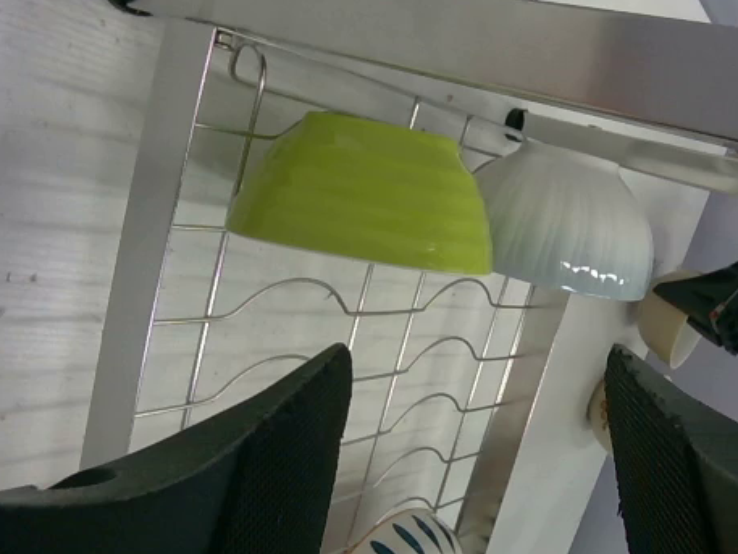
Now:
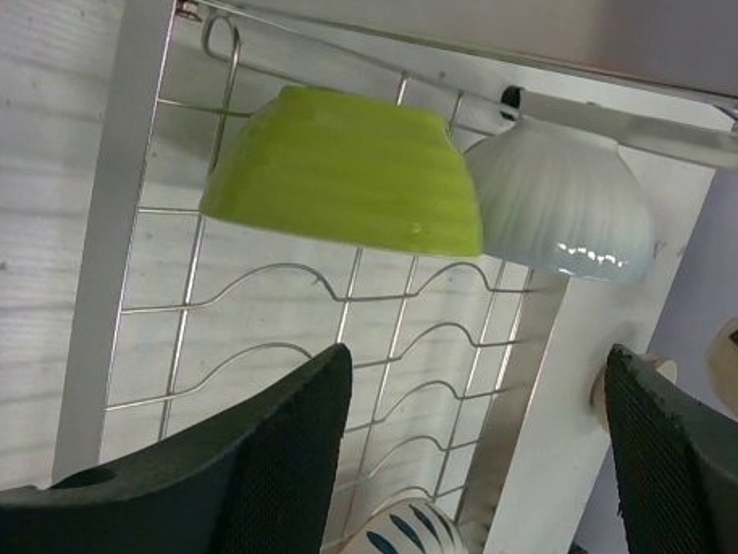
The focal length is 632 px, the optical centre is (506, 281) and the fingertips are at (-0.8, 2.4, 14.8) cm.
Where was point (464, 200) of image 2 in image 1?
[475, 221]
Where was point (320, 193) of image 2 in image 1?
[343, 213]
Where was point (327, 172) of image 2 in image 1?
[349, 193]
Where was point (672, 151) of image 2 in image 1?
[670, 173]
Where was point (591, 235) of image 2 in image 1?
[594, 254]
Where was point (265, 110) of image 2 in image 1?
[289, 134]
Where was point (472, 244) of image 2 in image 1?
[483, 263]
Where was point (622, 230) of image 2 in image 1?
[623, 249]
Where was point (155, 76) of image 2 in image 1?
[193, 103]
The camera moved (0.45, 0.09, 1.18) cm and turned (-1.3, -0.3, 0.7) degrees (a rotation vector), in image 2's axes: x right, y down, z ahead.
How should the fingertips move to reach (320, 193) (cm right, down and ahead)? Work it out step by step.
Same point in image 1: (343, 213)
Lens distortion: small
Corrected for the turn = (343, 213) rotated by (1.3, 0.3, -0.7) degrees = (345, 201)
Parallax in x = 345 - 320 = 25 px
Pixels from centre = 345 - 506 = -161 px
Depth = (focal length * move right - pixels from centre * move ahead) / parallax = (632 * 0.45 - (-161) * 1.18) / 25 = (284.4 - (-189.98)) / 25 = 474.38 / 25 = 19.0 cm
Right of the camera = (x - centre x) * depth / focal length = (320 - 506) * 19.0 / 632 = -5.6 cm
Down from the camera = (y - centre y) * depth / focal length = (193 - 281) * 19.0 / 632 = -2.6 cm
From the fingertips = (right, down, depth) - fingertips = (-5.6, -2.6, 19.0) - (-0.8, 2.4, 14.8) = (-4.8, -5.0, 4.2) cm
Would closing now pinch that exact spot? no
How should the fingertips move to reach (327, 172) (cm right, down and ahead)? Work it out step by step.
Same point in image 1: (349, 193)
Lens distortion: small
Corrected for the turn = (349, 193) rotated by (1.3, 0.3, -0.7) degrees = (351, 180)
Parallax in x = 351 - 327 = 24 px
Pixels from centre = 351 - 506 = -155 px
Depth = (focal length * move right - pixels from centre * move ahead) / parallax = (632 * 0.45 - (-155) * 1.18) / 24 = (284.4 - (-182.9)) / 24 = 467.3 / 24 = 19.5 cm
Right of the camera = (x - centre x) * depth / focal length = (327 - 506) * 19.5 / 632 = -5.5 cm
Down from the camera = (y - centre y) * depth / focal length = (172 - 281) * 19.5 / 632 = -3.4 cm
From the fingertips = (right, down, depth) - fingertips = (-5.5, -3.4, 19.5) - (-0.8, 2.4, 14.8) = (-4.7, -5.8, 4.7) cm
Would closing now pinch that exact spot? no
